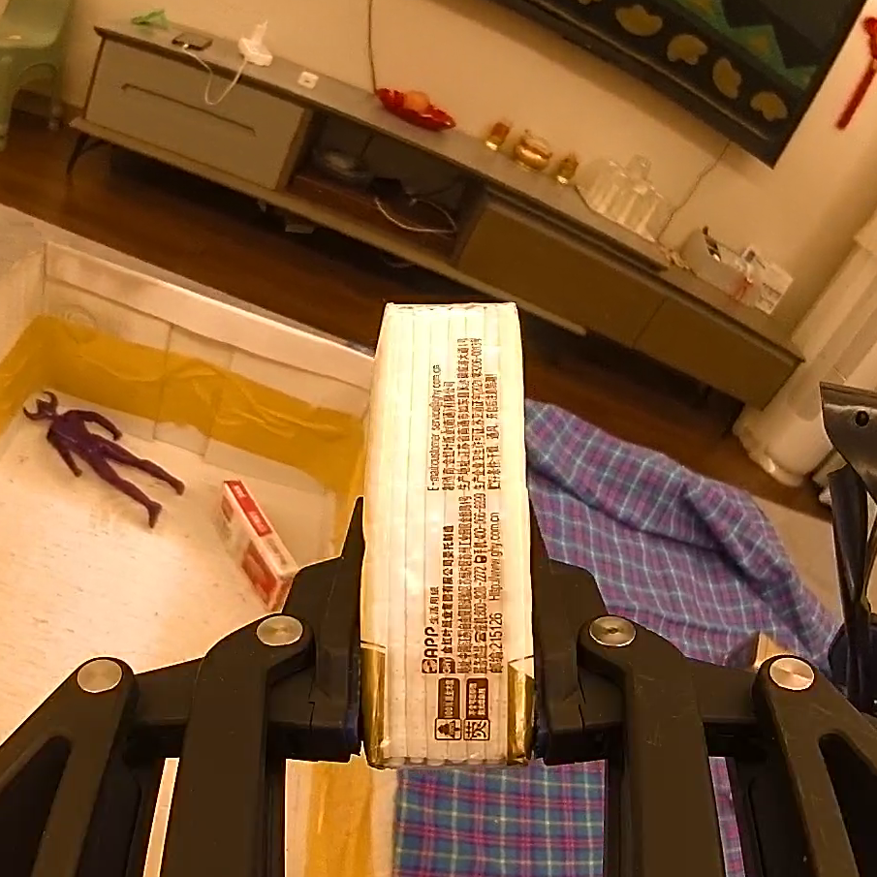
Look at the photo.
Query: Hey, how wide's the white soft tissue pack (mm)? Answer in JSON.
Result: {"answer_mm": 24}
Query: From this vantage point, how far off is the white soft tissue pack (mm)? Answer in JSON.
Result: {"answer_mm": 86}
